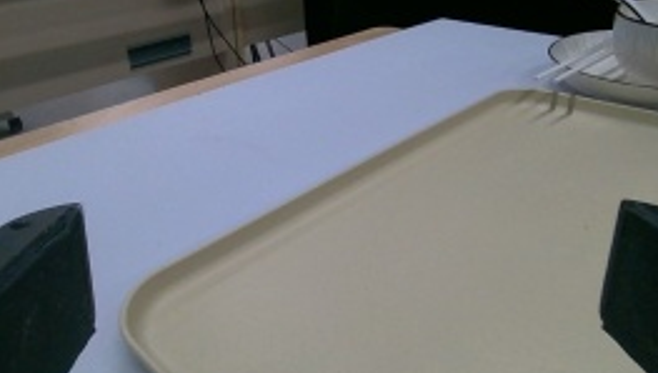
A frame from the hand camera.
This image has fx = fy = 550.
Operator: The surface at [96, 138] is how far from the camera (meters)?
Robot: It's roughly 0.421 m from the lens.
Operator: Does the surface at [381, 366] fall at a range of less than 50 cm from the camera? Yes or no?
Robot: yes
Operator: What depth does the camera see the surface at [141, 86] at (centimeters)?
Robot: Its depth is about 148.6 cm.
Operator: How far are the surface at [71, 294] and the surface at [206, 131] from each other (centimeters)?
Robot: 35.5 cm
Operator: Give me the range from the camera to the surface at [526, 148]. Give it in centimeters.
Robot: Approximately 38.1 cm.
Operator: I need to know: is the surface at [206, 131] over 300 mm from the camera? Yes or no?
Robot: yes
